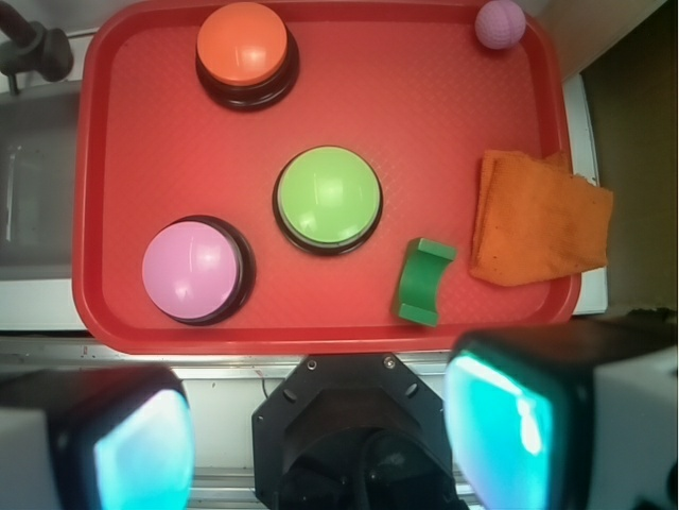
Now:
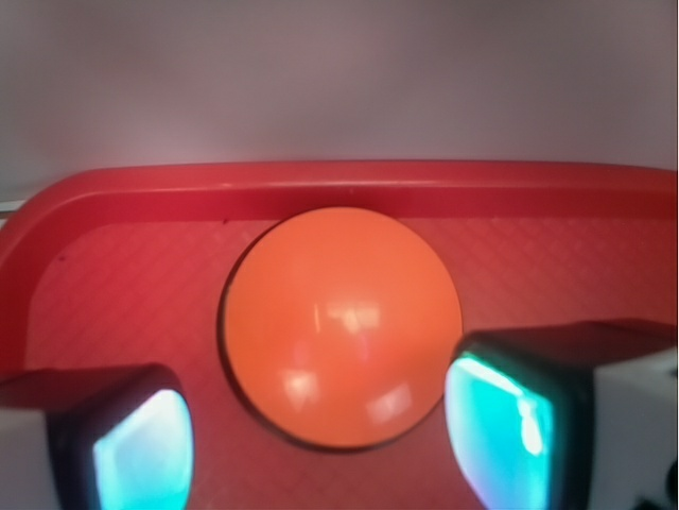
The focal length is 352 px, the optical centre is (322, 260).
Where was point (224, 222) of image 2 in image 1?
[200, 25]
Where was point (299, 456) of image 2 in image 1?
[232, 118]
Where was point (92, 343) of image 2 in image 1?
[141, 77]
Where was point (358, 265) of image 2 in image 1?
[247, 20]
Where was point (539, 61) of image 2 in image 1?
out of view
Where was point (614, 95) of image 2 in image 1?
out of view
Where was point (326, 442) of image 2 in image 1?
[233, 79]
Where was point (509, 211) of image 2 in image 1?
[334, 17]
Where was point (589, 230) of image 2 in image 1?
[377, 26]
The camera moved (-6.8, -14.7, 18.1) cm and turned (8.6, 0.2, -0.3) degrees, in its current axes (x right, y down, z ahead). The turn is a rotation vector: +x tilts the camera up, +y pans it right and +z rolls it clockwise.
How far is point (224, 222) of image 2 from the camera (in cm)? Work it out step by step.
Match in image 1: (200, 25)
Lens distortion: too large to triangulate
Depth ≈ 14.3 cm
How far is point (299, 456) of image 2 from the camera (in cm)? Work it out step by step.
Match in image 1: (232, 118)
Lens distortion: small
Corrected for the turn = (232, 118) rotated by (-8.6, -0.2, 0.3) degrees = (236, 176)
Shift in y = 176 − 456 = -280 px
Pixels from centre = 176 − 260 = -84 px
Depth = (focal length × move down − pixels from centre × move ahead) / shift = (352 × (-14.7) − (-84) × 18.1) / (-280) = (-5174.4 − (-1520.4)) / (-280) = -3654 / (-280) = 13.1 cm
